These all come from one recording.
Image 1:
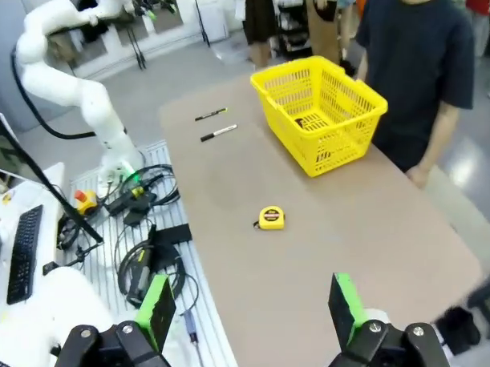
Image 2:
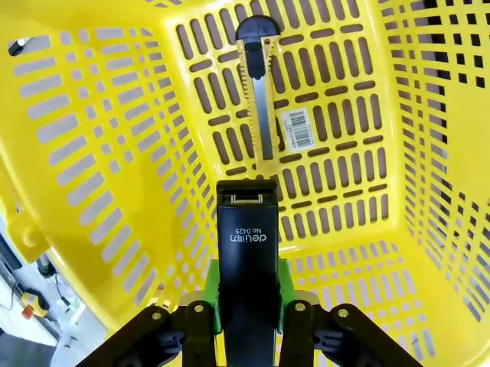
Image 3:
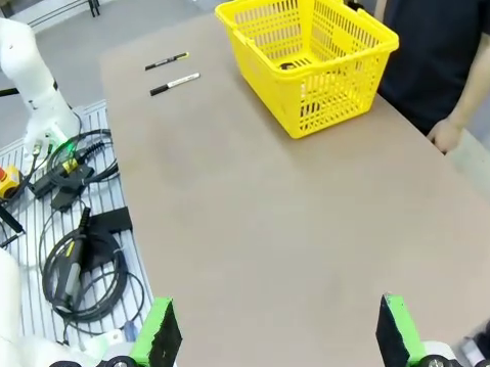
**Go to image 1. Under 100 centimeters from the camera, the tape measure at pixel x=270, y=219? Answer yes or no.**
yes

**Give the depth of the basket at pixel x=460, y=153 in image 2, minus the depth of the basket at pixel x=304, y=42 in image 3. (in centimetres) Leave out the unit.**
-75.0

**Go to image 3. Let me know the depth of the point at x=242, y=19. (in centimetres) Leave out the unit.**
81.5

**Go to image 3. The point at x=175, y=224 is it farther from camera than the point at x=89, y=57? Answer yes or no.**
no

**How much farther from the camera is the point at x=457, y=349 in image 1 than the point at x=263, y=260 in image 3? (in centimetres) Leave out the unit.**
39.7

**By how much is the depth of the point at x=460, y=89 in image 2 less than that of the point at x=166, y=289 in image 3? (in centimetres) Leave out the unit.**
44.7

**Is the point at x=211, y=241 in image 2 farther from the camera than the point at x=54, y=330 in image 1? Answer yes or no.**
no

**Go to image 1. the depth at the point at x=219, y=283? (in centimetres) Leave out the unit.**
62.8

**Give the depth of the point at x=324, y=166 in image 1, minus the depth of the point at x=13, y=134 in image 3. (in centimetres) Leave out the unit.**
-166.4

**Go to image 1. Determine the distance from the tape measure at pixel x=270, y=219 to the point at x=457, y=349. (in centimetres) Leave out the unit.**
125.6

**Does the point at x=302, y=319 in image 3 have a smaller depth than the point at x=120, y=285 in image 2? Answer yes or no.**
no

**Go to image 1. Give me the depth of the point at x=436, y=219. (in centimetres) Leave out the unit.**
62.5

